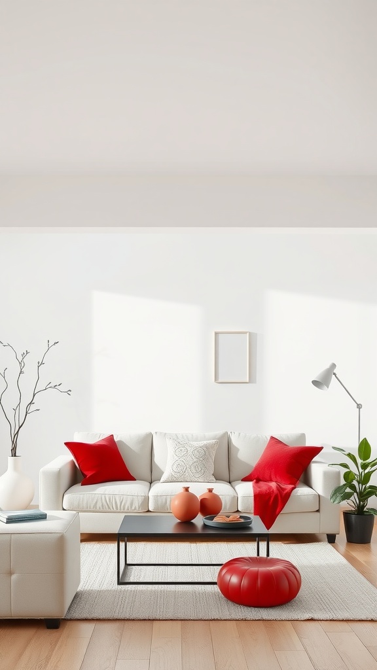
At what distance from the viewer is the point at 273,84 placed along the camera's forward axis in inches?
127

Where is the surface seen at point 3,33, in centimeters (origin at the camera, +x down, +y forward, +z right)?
(-130, 271, -79)

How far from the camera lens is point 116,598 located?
3682mm

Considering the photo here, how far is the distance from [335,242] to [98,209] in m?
2.64

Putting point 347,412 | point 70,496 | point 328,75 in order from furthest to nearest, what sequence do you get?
1. point 347,412
2. point 70,496
3. point 328,75

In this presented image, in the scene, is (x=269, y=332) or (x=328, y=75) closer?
(x=328, y=75)

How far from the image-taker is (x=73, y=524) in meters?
3.60

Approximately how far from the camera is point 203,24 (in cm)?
265

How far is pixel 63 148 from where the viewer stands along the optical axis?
4.24 metres

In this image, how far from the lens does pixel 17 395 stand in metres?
6.35

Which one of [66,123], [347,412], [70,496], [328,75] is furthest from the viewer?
[347,412]

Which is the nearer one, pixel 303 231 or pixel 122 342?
pixel 303 231

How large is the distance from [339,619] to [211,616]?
69 centimetres

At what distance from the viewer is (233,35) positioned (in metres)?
2.73

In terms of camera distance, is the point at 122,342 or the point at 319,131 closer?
the point at 319,131

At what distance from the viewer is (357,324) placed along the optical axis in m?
6.30

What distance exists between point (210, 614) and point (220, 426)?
2.93m

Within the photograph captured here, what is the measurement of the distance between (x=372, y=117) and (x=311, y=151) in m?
0.63

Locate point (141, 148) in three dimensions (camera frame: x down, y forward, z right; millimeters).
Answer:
(-1255, 4242, -320)

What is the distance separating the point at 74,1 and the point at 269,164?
2322 mm

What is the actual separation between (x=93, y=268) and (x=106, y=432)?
1.64 metres

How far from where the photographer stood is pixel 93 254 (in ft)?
20.8

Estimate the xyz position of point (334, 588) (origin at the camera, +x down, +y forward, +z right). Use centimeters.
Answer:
(156, 386, 89)
